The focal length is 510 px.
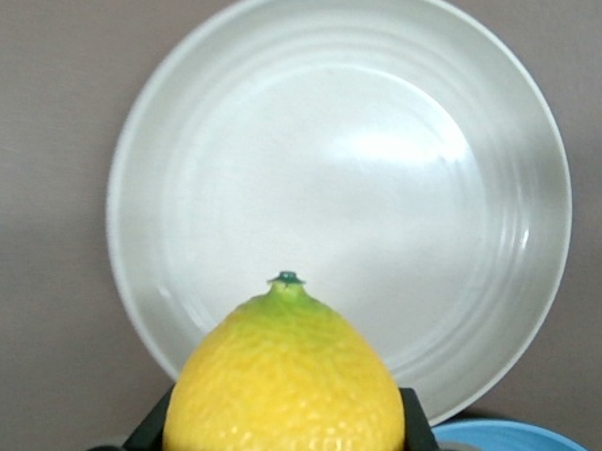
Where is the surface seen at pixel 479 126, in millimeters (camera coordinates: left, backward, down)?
(-80, -225, -45)

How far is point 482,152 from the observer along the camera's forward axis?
0.747 feet

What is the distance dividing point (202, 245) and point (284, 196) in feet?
0.14

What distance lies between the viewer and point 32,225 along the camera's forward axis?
22.3 centimetres

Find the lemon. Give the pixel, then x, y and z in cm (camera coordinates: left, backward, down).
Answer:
[283,417], at (0.4, -11.2, 4.3)

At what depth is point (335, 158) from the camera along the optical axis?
22.6 cm

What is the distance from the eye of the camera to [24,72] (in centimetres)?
21.6

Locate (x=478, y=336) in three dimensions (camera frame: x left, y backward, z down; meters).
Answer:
(-0.084, -0.235, 0.052)

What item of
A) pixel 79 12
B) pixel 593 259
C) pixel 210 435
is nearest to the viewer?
pixel 210 435

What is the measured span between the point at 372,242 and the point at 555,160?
8.9cm

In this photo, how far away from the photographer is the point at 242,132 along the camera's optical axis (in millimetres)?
220

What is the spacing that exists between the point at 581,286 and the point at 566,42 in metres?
0.12

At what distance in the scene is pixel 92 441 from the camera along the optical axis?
0.768 ft

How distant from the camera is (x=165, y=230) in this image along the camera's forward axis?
0.22 m

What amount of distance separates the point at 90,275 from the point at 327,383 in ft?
0.49

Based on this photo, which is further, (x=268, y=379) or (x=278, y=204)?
(x=278, y=204)

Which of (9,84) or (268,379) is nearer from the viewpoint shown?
(268,379)

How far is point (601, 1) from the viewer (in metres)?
0.24
